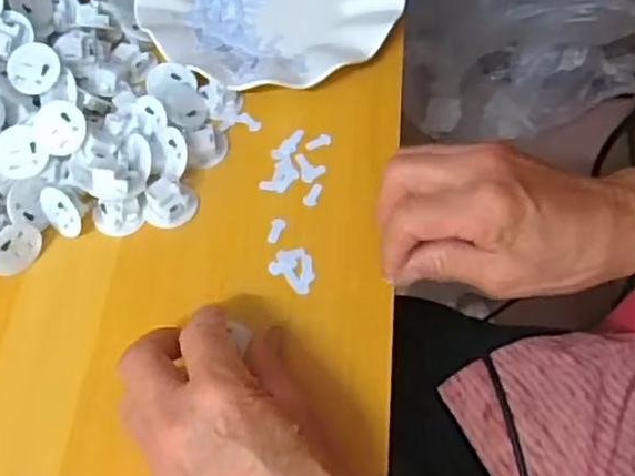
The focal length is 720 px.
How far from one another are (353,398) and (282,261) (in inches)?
3.38

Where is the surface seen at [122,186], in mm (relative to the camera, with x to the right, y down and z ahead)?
(-113, -29, 408)

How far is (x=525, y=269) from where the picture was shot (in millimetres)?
361

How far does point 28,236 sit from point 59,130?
67 millimetres

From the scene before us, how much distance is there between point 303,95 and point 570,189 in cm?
18.6

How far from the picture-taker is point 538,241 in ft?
1.13

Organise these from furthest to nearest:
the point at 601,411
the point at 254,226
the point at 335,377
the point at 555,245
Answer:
the point at 601,411 → the point at 254,226 → the point at 335,377 → the point at 555,245

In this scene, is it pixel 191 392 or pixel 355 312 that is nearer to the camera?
pixel 191 392

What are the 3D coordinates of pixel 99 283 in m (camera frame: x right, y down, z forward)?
(-0.124, 0.026, 0.405)

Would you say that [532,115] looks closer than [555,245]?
No

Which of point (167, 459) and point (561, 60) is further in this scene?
point (561, 60)

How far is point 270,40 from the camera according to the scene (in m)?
0.50

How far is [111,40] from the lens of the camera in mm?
490

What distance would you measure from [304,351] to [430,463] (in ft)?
0.51

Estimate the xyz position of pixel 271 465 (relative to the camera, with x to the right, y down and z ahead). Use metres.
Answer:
(-0.019, 0.089, 0.294)

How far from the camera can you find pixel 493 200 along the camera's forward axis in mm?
342

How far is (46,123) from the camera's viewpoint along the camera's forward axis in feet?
1.38

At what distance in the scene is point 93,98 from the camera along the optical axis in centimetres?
45.0

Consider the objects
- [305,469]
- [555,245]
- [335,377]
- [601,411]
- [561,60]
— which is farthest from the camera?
[561,60]

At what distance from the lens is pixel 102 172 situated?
0.41 meters

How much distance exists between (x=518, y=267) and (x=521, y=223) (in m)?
0.03

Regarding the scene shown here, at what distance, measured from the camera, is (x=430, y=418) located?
482 mm

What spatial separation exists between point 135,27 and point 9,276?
0.626 feet
